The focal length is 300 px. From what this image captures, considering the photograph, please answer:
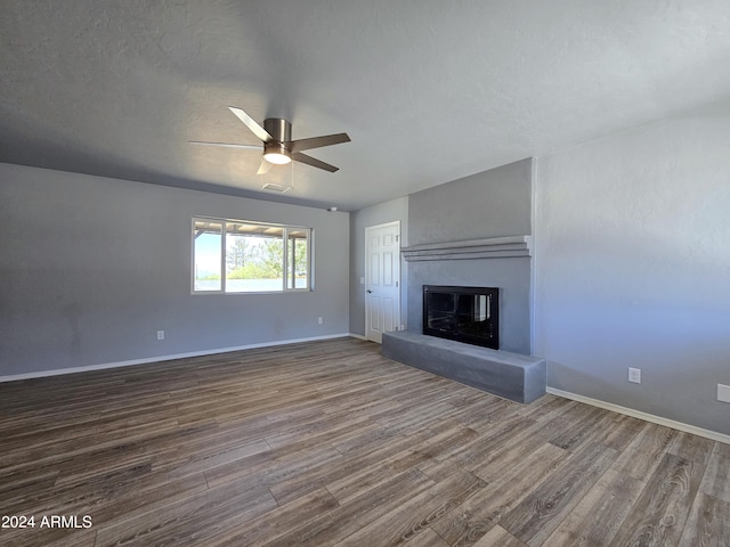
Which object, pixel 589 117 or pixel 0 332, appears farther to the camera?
pixel 0 332

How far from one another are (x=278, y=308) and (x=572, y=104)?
4656 millimetres

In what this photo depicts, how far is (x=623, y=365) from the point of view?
2.66 meters

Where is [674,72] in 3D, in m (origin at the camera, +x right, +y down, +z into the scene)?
(1.96, -1.27, 1.91)

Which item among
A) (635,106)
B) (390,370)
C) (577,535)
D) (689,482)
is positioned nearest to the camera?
(577,535)

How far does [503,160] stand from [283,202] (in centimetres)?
346

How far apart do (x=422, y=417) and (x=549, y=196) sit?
2536 millimetres

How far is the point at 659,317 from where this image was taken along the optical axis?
2.48 m

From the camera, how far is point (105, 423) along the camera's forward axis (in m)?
2.45

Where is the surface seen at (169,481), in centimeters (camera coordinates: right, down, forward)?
(-113, 120, 175)

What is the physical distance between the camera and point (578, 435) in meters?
2.27

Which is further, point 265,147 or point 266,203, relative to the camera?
point 266,203

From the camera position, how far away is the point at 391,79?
1986 mm

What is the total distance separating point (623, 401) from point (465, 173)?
283 cm

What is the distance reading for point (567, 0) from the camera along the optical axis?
1.44 metres

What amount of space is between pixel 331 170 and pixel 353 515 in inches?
98.4

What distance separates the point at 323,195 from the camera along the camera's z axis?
15.6 ft

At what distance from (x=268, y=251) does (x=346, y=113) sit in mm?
3461

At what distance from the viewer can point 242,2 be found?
143 cm

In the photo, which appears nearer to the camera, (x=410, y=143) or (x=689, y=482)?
(x=689, y=482)

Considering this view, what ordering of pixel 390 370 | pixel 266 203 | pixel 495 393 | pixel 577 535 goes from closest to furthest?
pixel 577 535 → pixel 495 393 → pixel 390 370 → pixel 266 203

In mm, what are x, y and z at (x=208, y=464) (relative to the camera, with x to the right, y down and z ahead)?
(-988, 1204, 1909)

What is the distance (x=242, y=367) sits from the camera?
393cm
